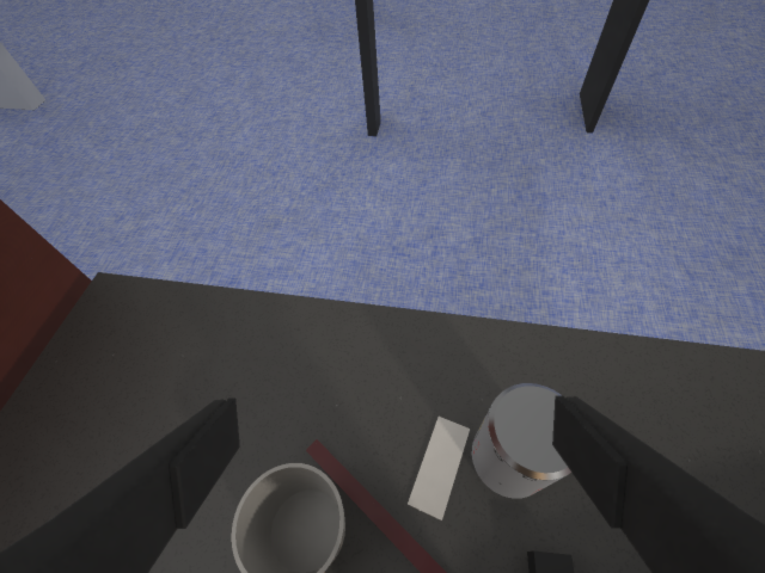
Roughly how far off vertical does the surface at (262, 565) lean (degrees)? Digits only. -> 7
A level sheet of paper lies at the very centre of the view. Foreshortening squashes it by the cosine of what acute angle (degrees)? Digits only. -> 35
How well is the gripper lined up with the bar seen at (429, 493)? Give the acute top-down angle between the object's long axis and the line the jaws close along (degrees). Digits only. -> 67
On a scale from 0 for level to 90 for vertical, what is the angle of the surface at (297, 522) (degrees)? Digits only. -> 0
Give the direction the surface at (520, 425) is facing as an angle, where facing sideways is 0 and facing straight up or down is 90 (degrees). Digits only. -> 90
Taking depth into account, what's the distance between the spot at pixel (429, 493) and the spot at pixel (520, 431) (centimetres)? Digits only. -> 12.9
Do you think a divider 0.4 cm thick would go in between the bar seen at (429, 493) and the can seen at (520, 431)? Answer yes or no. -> Yes.
